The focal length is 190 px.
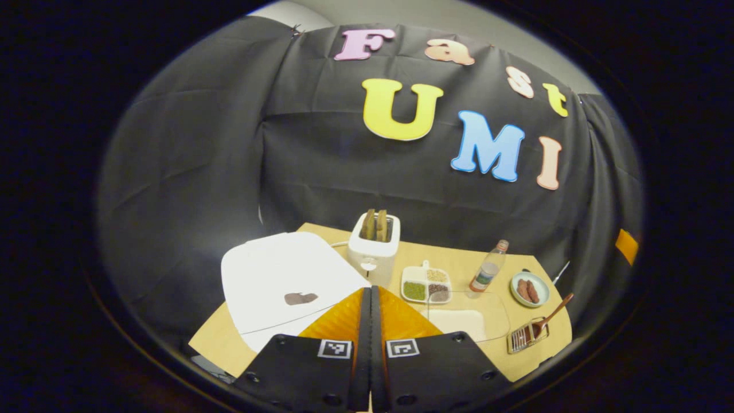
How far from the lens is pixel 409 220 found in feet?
2.92

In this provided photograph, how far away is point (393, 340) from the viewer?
0.197 feet

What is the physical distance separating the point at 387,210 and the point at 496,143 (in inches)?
26.25

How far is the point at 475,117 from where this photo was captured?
627 millimetres

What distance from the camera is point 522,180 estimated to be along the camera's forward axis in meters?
0.67

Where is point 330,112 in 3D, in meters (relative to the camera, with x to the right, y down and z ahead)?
(-0.175, -0.519, 0.732)

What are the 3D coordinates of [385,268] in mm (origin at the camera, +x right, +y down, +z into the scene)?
(49, 183, 485)

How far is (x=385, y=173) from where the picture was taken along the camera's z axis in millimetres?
818

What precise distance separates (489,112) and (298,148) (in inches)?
37.71

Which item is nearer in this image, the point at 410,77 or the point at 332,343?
the point at 332,343

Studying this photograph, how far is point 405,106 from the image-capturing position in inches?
26.94

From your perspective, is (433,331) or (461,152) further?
(461,152)

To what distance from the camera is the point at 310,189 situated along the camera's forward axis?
0.90 m

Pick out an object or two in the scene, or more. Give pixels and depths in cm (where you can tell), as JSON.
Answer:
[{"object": "tabletop", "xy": [459, 261], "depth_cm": 68.6}, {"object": "bottle", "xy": [488, 268], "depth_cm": 42.2}, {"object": "plate", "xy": [530, 288]}, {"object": "cooker", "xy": [287, 281]}, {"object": "spoon", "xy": [563, 304]}]

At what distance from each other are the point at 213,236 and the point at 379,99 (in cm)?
104.9

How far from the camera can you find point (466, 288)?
0.53 metres

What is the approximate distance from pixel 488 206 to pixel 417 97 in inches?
26.78

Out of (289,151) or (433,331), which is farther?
(289,151)
